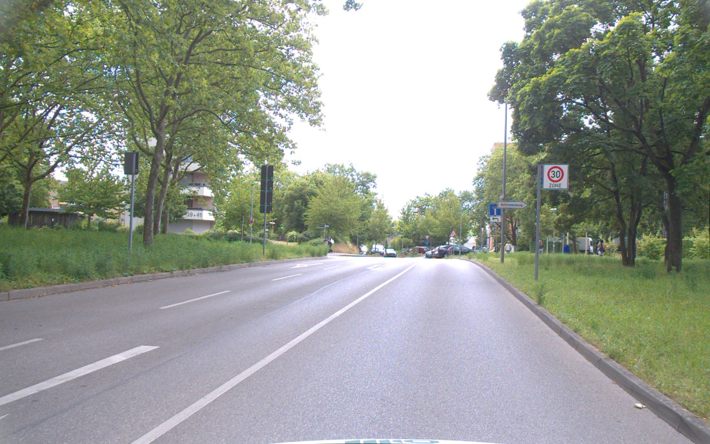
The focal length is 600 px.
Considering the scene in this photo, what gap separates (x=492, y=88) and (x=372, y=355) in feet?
50.5

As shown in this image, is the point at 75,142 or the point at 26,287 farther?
the point at 75,142

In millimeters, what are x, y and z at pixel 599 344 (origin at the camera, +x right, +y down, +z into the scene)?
(2940, 1477, 7362)

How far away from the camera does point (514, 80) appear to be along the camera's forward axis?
1961cm

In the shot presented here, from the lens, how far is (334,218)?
214 ft

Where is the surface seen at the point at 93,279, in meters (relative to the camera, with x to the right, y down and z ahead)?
(-6.03, 1.30, 13.46)

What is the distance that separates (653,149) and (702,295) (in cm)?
1187

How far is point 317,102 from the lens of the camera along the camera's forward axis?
23581 millimetres

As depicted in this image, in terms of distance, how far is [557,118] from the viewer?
72.9ft

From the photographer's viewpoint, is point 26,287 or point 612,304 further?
point 26,287

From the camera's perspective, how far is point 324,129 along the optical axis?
967 inches

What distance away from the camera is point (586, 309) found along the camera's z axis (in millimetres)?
9720

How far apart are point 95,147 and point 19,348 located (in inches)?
1550

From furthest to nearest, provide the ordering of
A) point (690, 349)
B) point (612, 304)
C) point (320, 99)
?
1. point (320, 99)
2. point (612, 304)
3. point (690, 349)

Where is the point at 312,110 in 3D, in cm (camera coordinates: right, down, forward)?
(-190, -402, 2338)

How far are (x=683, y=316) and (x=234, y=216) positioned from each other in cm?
5293

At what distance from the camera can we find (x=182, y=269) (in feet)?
57.9

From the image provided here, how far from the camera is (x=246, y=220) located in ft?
190

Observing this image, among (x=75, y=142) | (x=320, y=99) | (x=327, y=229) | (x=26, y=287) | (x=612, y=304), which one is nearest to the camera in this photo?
(x=612, y=304)

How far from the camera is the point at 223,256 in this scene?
20.8 meters

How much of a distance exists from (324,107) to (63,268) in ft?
41.2

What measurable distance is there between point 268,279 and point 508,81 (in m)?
10.9

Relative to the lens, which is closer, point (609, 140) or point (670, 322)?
point (670, 322)
